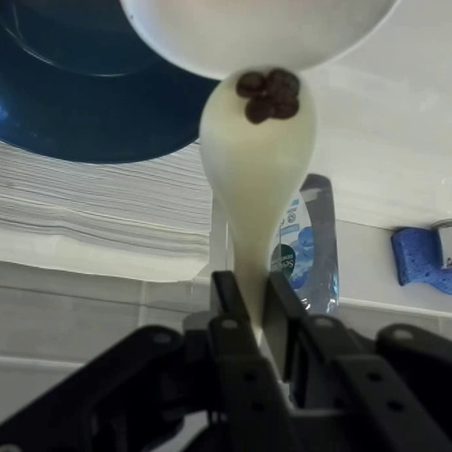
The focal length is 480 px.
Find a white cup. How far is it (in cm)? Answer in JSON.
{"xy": [254, 46], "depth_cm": 18.7}
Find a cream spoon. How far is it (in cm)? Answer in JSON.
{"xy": [257, 165], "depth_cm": 15.9}
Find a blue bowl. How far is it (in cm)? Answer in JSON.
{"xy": [57, 125], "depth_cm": 34.6}
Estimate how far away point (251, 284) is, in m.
0.17
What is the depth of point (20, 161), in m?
0.38
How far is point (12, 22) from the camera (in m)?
0.31
